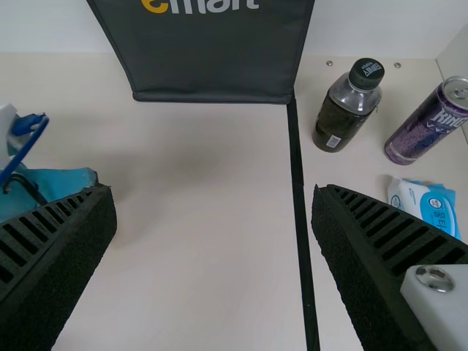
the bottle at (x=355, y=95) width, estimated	7 cm
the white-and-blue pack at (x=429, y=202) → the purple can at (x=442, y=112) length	13 cm
